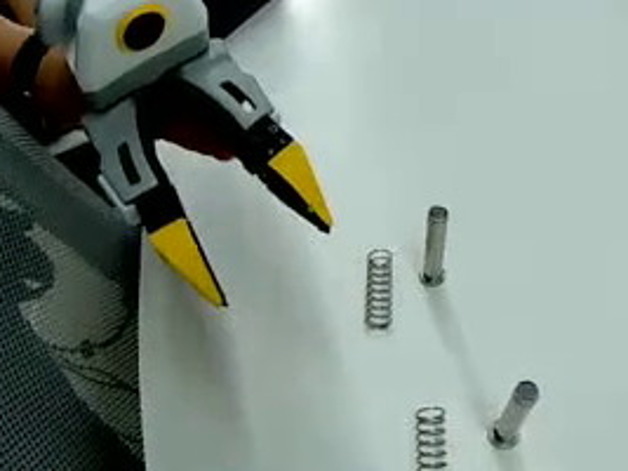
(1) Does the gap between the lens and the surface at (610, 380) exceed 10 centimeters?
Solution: Yes
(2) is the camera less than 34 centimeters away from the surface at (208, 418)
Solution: Yes
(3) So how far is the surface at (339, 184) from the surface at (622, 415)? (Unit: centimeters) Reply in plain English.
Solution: In the real scene, the surface at (339, 184) and the surface at (622, 415) are separated by 25.7 centimeters, point to point.
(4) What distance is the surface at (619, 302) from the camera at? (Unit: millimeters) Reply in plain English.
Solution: The surface at (619, 302) has a depth from the camera of 275 millimeters.
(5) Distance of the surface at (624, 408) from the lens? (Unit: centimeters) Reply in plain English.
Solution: The surface at (624, 408) sits 22.8 centimeters from the camera.
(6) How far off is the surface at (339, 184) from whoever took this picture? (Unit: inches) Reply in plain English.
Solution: Measured from the camera, the surface at (339, 184) is 15.0 inches away.
